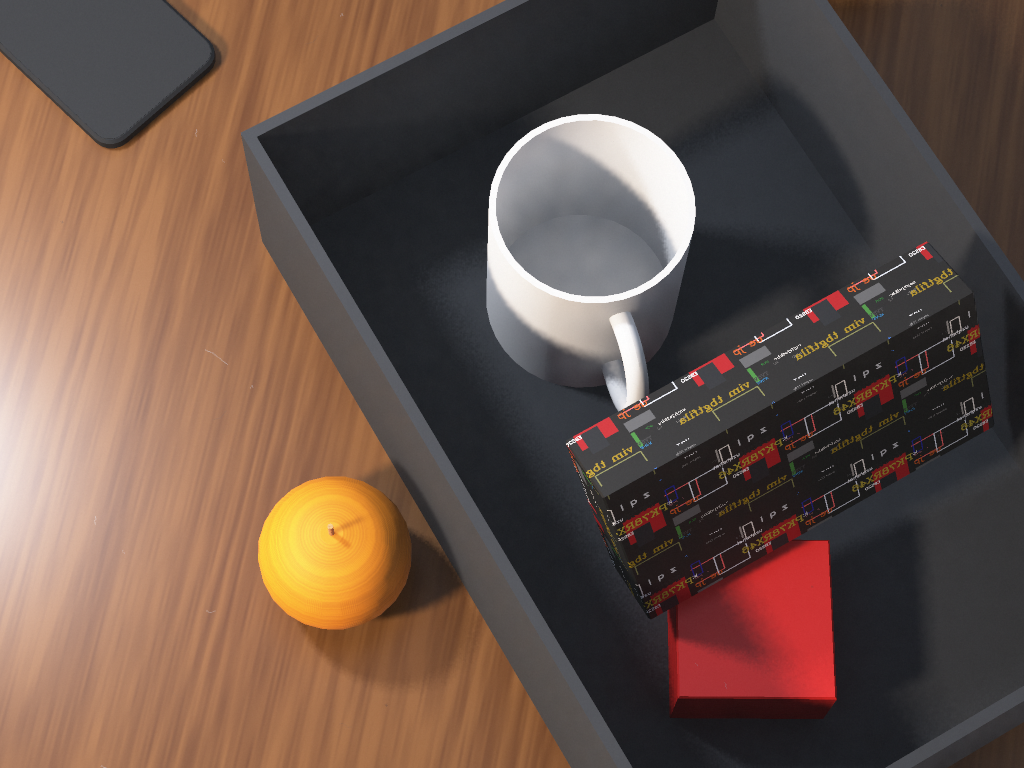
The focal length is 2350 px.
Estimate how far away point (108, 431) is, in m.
1.107
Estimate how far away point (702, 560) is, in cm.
101.2
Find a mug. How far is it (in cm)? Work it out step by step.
Position in the image: (588, 241)
Opposite edges: (488, 234), (681, 279)
Apparent size = sqrt((681 - 488)^2 + (279 - 234)^2) = 198 px
Physical size ≈ 8.8 cm
Distance from the camera = focal length * physical size / apparent size = 2350 * 8.8 / 198 = 104.4 cm
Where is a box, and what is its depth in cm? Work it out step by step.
Position in the image: (787, 429)
Opposite edges: (601, 534), (978, 324)
Apparent size = sqrt((978 - 601)^2 + (534 - 324)^2) = 432 px
Physical size ≈ 18.2 cm
Distance from the camera = focal length * physical size / apparent size = 2350 * 18.2 / 432 = 99.0 cm
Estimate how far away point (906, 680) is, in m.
1.071
